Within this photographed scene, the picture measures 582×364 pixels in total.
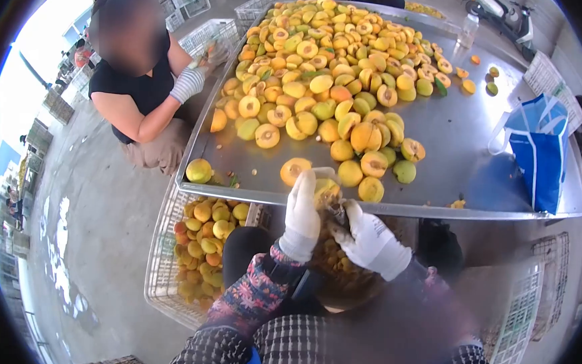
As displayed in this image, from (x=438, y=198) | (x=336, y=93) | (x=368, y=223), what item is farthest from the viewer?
(x=336, y=93)

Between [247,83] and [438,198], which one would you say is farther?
[247,83]

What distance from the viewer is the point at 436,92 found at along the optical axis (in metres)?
0.50

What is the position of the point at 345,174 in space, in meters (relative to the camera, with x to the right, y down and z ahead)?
(0.118, -0.016, 0.434)

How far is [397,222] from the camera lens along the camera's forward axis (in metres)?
0.62

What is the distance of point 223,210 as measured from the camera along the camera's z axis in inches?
27.40

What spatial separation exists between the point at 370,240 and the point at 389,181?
0.21 m

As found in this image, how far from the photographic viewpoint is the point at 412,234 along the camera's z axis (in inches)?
19.68

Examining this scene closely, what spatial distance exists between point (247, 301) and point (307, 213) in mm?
181

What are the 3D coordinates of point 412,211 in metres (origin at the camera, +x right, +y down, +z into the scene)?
(0.238, 0.059, 0.351)

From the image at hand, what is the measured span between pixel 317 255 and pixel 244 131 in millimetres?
399

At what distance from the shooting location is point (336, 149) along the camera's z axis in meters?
0.45

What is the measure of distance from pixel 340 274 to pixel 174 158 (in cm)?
65.1

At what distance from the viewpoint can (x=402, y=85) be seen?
49.3 centimetres

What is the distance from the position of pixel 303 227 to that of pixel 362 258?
0.10m

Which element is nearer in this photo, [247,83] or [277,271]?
[277,271]

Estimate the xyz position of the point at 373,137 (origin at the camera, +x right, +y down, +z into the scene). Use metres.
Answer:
(0.174, -0.095, 0.406)

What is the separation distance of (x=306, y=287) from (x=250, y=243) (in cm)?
16.5

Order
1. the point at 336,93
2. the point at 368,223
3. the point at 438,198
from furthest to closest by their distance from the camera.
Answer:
1. the point at 336,93
2. the point at 438,198
3. the point at 368,223

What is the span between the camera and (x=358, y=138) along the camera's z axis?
1.383 feet

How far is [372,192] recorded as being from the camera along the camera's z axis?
40.5 cm

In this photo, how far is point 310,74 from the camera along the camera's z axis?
1.802 ft
